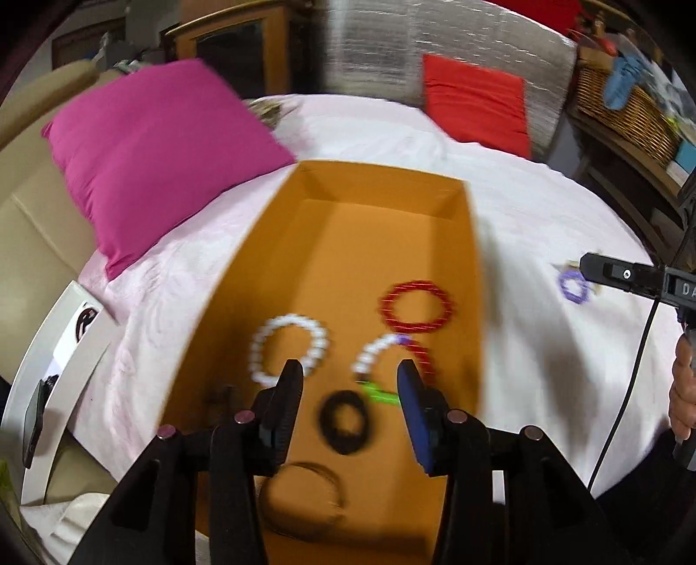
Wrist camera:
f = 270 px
Operator: What's the distance to the orange box at (383,174) from the camera position?
Robot: 0.285 m
Operator: In this picture, how far from the camera is the magenta pillow at (152,161)?
Robot: 0.257 m
Operator: Q: distance between the magenta pillow at (152,161) and the orange box at (383,174)?
Robot: 0.313 m
Operator: Which is farther away in this picture, point (269,217) or the red cushion at (476,104)?
Robot: the red cushion at (476,104)
Operator: Distance of point (377,297) from the lens?
Robot: 0.246 m
